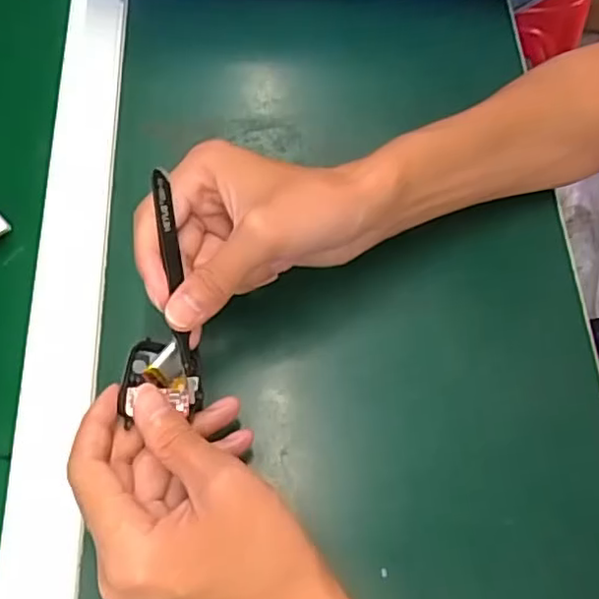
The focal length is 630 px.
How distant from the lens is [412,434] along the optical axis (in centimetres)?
36.0

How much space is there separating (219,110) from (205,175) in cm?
14.3

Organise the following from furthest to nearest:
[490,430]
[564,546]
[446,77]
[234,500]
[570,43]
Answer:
[570,43] → [446,77] → [490,430] → [564,546] → [234,500]

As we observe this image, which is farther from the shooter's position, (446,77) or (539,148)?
(446,77)

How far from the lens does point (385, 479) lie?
0.345m

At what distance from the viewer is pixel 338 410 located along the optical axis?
363 mm

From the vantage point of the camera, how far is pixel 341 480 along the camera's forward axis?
0.343 meters

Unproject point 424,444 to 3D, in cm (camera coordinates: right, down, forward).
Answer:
(7.2, 8.3, 35.7)

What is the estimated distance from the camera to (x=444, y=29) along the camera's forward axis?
0.495 metres

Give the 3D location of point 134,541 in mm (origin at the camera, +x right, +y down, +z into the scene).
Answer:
(-67, 98, 252)

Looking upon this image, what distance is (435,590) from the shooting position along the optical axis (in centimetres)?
31.9

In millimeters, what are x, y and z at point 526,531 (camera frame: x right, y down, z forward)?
(121, 124, 330)

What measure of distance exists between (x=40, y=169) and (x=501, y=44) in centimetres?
35.0

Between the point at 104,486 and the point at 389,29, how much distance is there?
1.314 feet

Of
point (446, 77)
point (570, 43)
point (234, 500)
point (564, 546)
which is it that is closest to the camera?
point (234, 500)

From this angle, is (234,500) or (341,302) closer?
(234,500)

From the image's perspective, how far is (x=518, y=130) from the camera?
0.381m

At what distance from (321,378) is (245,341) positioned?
0.051 metres

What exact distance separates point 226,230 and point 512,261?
189mm

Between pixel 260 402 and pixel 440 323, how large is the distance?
124 millimetres

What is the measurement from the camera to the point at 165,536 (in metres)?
0.256

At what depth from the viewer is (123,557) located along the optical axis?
25.0 centimetres

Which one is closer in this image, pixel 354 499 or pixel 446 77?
pixel 354 499
